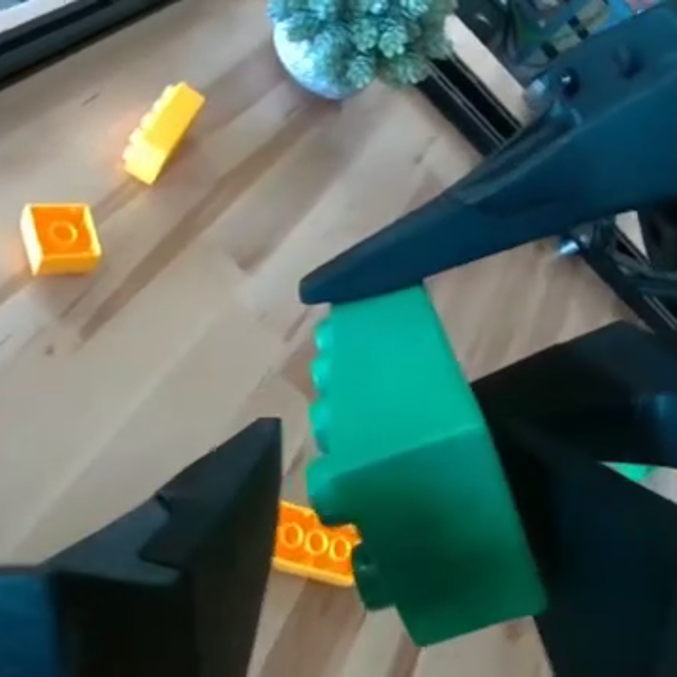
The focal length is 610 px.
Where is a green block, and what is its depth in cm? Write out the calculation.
Pixel: (405, 478)
Edge pixels: (313, 502), (490, 440)
Apparent size = √((490 − 313)² + (502 − 440)²) = 188 px
Real size ≈ 2.6 cm
Distance = focal length × real size / apparent size = 610 × 2.6 / 188 = 8.4 cm
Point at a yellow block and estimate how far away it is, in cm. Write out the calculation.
Pixel: (59, 232)
Edge pixels: (61, 204), (61, 273)
Apparent size = 273 − 204 = 69 px
Real size ≈ 3.9 cm
Distance = focal length × real size / apparent size = 610 × 3.9 / 69 = 34.5 cm
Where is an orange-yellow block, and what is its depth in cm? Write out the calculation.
Pixel: (168, 121)
Edge pixels: (131, 175), (189, 86)
Apparent size = √((189 − 131)² + (175 − 86)²) = 106 px
Real size ≈ 7.2 cm
Distance = focal length × real size / apparent size = 610 × 7.2 / 106 = 41.4 cm
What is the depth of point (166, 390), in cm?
35.2
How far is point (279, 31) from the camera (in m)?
0.490
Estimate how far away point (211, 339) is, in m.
0.380
